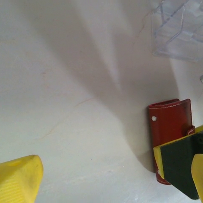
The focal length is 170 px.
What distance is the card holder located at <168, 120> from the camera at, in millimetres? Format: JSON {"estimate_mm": 207}
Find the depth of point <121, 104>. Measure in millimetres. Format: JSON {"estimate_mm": 201}
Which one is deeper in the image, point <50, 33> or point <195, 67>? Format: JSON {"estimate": "point <195, 67>"}
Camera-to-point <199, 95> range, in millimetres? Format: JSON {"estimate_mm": 278}
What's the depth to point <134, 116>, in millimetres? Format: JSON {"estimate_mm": 211}
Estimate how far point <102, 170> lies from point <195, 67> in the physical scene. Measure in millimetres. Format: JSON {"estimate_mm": 227}
